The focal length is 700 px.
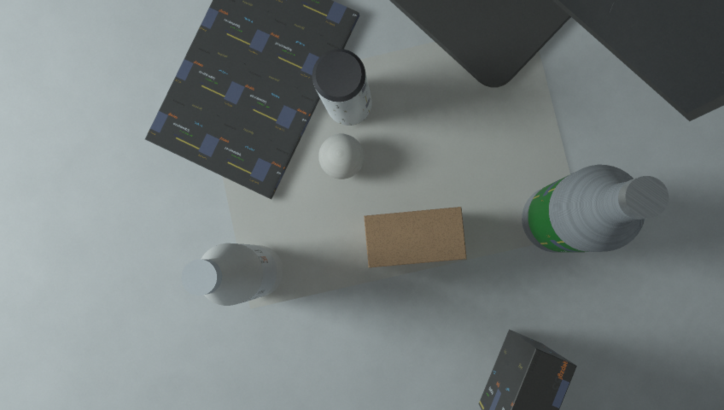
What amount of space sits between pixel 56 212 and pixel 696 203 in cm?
73.9

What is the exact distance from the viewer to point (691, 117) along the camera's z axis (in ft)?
2.20

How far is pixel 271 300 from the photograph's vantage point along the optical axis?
0.81 m

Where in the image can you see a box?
[415,237]

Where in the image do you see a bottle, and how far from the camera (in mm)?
[592, 210], 567 mm

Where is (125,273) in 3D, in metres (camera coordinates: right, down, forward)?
(-0.278, 0.081, 0.821)

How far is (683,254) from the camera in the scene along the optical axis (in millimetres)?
784

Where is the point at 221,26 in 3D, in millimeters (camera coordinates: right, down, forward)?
(-165, -209, 821)

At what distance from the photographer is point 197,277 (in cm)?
58.0

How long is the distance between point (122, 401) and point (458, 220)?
442 millimetres

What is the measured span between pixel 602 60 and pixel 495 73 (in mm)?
125

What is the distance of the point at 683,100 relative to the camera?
65.4 cm

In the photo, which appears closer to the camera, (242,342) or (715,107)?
(715,107)

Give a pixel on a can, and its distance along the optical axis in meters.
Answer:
[342, 86], 0.683 meters

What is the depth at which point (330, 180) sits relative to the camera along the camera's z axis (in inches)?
32.00

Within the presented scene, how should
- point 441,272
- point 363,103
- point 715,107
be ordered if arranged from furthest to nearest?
1. point 441,272
2. point 363,103
3. point 715,107

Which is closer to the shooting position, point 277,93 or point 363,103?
point 363,103

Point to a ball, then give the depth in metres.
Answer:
[341, 156], 0.763 metres

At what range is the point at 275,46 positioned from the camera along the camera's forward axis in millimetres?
816

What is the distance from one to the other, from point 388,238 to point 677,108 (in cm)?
30.8

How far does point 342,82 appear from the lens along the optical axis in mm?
684
